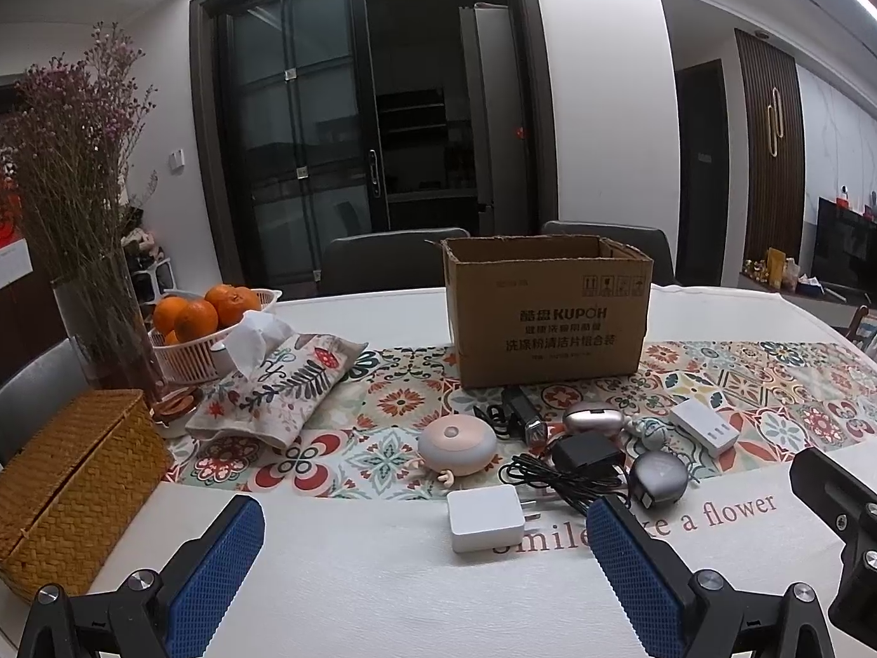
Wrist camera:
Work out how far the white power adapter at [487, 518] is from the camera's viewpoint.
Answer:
Approximately 26.8 centimetres.
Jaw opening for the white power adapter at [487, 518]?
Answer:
Approximately 5.4 centimetres.
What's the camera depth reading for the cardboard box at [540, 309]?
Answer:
Approximately 39.6 centimetres.
